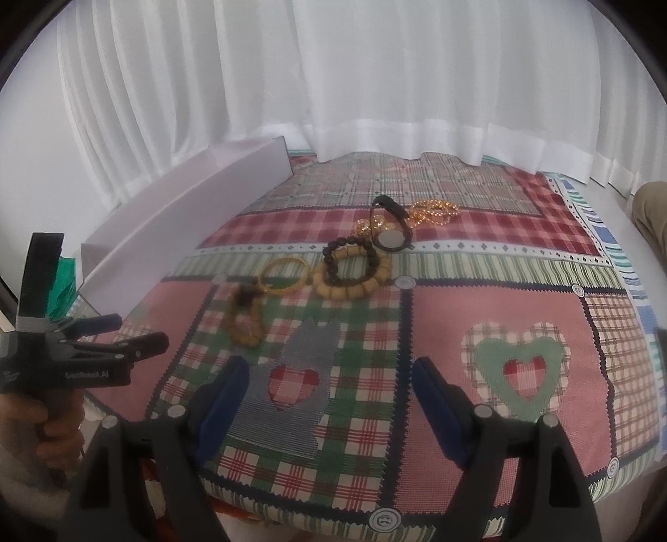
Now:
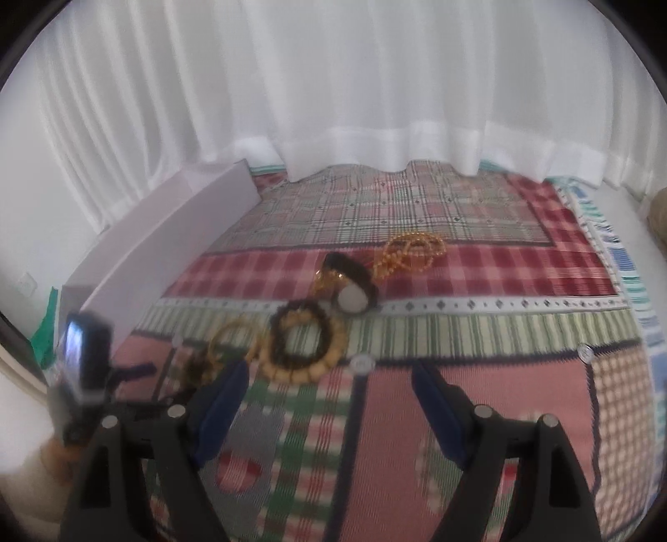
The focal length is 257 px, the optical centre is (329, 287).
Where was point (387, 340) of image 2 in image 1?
[422, 267]
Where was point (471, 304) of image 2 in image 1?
[484, 247]
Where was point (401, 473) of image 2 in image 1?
[451, 365]
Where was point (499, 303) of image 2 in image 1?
[505, 248]
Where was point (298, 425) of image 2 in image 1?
[354, 332]
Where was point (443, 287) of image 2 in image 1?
[460, 235]
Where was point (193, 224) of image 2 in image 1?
[235, 185]
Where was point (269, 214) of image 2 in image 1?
[302, 185]
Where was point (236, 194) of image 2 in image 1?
[273, 165]
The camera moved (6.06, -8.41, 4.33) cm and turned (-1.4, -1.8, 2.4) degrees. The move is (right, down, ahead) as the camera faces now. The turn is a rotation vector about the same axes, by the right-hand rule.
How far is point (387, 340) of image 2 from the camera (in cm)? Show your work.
Same point in image 1: (422, 267)
Lens distortion: small
With the camera's turn undone = (422, 267) rotated by (1.4, 1.8, -2.4) degrees = (430, 256)
Parallax in y = 256 - 340 = -84 px
Pixels from centre = 256 - 287 = -31 px
Depth = (focal length * move down - pixels from centre * move ahead) / parallax = (257 * (-8.41) - (-31) * 4.33) / (-84) = (-2161.37 - (-134.23)) / (-84) = -2027.14 / (-84) = 24.1 cm
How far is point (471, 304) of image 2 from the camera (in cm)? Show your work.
Same point in image 1: (484, 247)
Lens distortion: too large to triangulate
Depth by eye ~ 23.3 cm
